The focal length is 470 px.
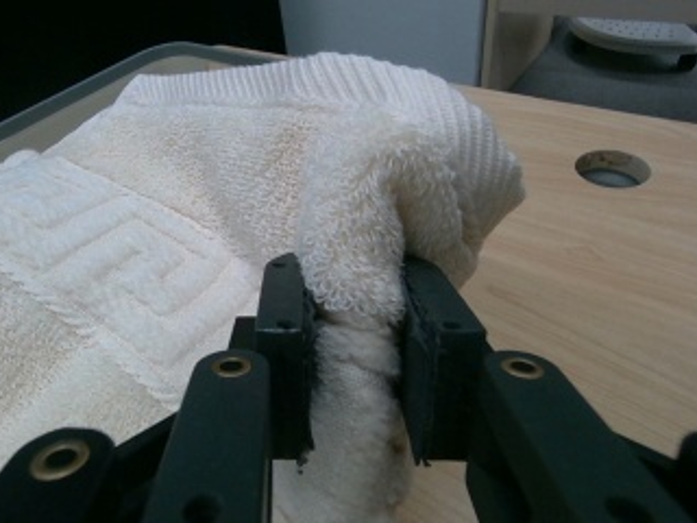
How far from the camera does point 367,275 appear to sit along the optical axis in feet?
0.28

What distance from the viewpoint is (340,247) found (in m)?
0.09

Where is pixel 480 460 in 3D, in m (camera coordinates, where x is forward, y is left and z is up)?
(0.076, -0.020, -0.031)

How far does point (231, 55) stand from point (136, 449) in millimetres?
410

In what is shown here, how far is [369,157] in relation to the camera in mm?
90

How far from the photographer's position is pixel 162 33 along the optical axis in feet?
3.73

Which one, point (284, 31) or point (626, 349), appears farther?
point (284, 31)

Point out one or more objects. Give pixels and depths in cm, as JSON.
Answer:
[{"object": "towel", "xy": [358, 251], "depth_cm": 8.7}]

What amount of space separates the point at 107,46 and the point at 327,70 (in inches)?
45.76

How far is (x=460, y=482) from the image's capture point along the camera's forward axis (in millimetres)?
214

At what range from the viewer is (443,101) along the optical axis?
3.99 inches

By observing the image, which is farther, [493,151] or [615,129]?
[615,129]

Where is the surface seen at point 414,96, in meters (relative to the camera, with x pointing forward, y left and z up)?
(0.102, -0.014, 0.035)

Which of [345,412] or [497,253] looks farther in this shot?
[497,253]

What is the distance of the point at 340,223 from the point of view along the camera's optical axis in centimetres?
8.8

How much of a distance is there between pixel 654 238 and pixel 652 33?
1.60m

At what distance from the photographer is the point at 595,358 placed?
26.0 centimetres

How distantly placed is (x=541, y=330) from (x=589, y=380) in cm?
3.6
